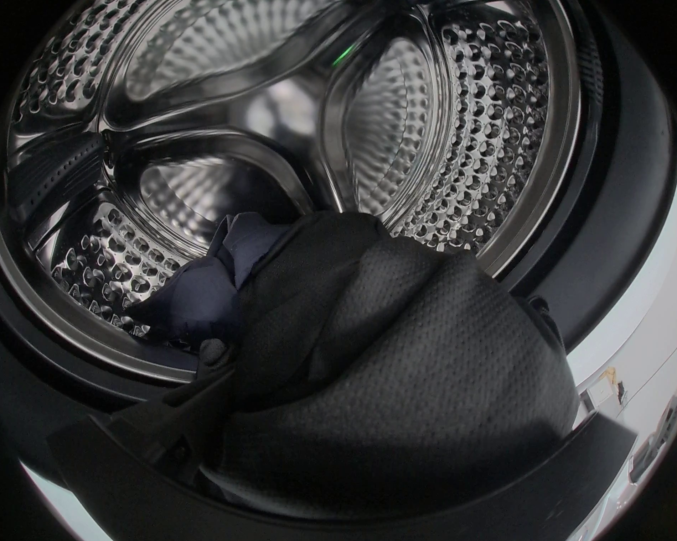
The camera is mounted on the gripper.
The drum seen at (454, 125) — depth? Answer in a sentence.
The z-distance from the camera to the drum seen at (454, 125) is 208 mm.
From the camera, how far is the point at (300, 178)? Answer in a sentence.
The estimated depth of the point at (300, 178) from the camera is 216 mm.
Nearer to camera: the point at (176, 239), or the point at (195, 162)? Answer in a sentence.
Between the point at (176, 239) and the point at (195, 162), the one more in the foreground is the point at (195, 162).
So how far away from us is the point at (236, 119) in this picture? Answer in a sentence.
The camera is separated from the point at (236, 119) by 148 mm.
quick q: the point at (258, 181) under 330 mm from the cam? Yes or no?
yes
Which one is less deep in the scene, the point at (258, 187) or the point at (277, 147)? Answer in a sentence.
Looking at the point at (258, 187) and the point at (277, 147), what sits nearer the lens is the point at (277, 147).
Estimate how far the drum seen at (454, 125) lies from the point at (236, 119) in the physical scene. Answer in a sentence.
The straight-line distance between the point at (236, 119) and the drum seen at (454, 125) is 300 mm.
